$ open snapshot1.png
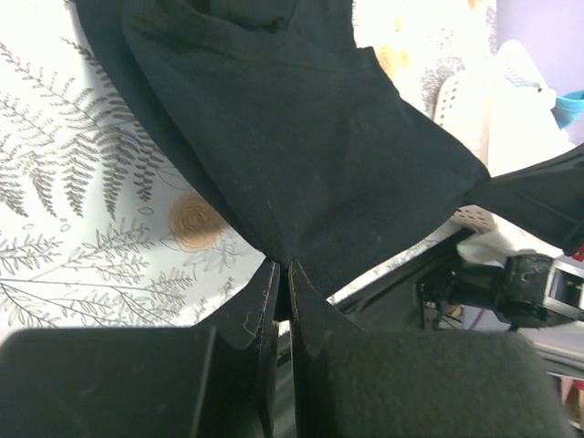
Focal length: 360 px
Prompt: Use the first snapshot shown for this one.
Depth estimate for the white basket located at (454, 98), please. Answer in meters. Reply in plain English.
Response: It's roughly 0.446 m from the lens.

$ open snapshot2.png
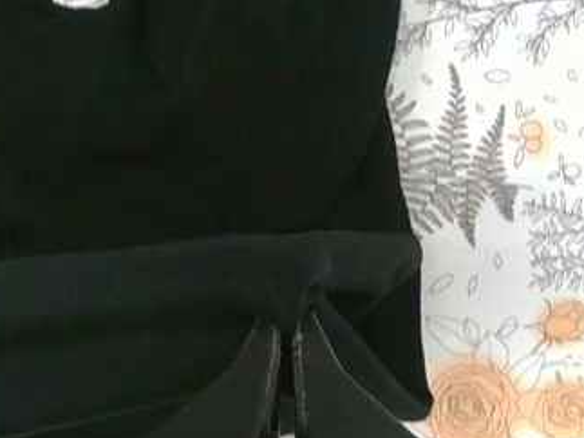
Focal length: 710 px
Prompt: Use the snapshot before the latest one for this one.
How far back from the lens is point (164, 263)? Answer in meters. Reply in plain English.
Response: That's 0.235 m.

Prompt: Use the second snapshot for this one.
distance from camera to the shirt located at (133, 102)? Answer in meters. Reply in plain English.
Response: Depth: 0.319 m.

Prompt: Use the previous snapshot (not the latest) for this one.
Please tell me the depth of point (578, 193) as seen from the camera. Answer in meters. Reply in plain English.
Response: Around 0.260 m.

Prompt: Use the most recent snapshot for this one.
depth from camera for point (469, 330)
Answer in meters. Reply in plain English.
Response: Depth: 0.311 m.

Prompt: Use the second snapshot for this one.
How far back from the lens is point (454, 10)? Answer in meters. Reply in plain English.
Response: Approximately 0.302 m.

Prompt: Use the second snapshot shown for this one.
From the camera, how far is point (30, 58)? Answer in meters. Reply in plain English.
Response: 0.327 m, roughly.

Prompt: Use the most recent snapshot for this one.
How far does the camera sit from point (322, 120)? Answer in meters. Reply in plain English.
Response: About 0.308 m from the camera.

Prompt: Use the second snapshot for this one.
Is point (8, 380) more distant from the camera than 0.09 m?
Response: yes

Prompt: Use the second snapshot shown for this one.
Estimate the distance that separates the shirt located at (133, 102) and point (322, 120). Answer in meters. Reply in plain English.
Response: Looks like 0.086 m.

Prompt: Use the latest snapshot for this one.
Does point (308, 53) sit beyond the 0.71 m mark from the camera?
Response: no

